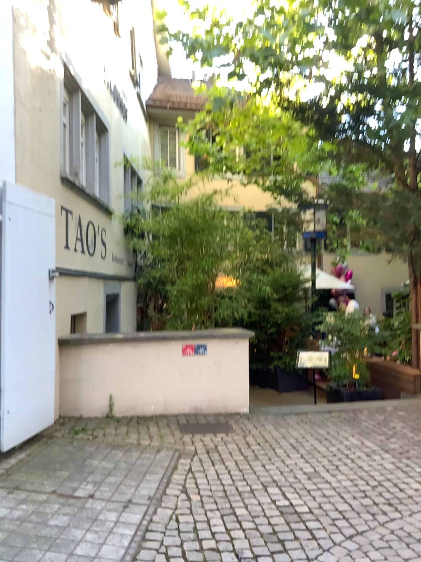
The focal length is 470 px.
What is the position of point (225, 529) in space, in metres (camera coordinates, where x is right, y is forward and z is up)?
(0.09, 2.73, -1.48)

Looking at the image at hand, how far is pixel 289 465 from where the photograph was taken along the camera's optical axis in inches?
150

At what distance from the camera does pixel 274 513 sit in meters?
2.97

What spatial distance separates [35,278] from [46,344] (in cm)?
59

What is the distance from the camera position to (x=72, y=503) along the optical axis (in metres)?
2.98

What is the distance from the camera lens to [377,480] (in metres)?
3.55

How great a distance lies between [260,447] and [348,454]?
0.76 metres

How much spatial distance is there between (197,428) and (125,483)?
1.39 meters

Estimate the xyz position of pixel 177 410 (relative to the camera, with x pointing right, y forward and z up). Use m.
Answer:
(-0.34, 4.95, -1.43)

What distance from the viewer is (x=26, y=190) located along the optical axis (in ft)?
12.3

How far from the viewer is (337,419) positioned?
16.3ft

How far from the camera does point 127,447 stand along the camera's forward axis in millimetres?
3984

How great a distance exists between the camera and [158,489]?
3.23 metres

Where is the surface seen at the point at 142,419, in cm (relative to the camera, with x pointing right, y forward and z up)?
(-68, 473, -145)

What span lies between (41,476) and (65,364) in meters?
1.24

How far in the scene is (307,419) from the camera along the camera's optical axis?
16.3 ft
